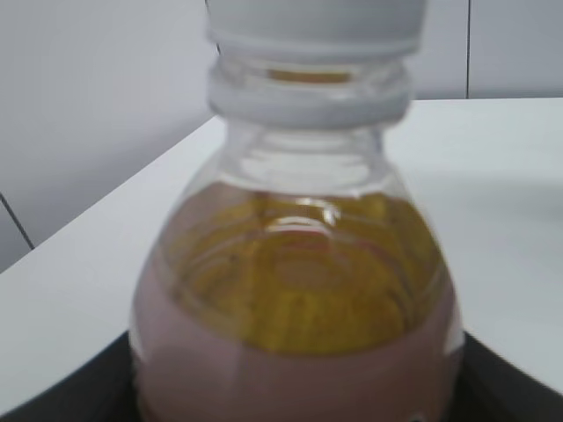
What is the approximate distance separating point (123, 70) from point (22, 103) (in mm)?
149

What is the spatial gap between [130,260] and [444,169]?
31.9cm

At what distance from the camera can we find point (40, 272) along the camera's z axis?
41.3 centimetres

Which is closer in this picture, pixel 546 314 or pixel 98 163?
pixel 546 314

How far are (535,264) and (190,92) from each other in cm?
57.4

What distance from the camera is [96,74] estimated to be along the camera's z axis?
1.893 ft

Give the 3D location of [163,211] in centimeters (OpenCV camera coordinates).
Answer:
(-13.0, 1.7, 47.7)

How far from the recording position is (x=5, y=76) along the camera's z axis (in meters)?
0.485

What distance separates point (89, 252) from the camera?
0.430 metres

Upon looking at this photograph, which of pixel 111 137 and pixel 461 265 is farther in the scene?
pixel 111 137

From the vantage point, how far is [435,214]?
0.379 meters

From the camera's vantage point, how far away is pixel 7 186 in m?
0.503

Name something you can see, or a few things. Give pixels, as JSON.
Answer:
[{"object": "bottle", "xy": [294, 290]}, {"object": "cap", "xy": [317, 15]}]

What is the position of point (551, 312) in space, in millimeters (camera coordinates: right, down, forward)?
(167, 72, 271)

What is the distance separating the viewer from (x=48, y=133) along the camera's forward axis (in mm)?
536

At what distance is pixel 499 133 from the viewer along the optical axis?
1.588 ft

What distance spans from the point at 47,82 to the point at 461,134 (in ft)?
1.615

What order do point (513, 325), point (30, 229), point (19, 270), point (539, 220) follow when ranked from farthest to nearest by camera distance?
point (30, 229) → point (19, 270) → point (539, 220) → point (513, 325)
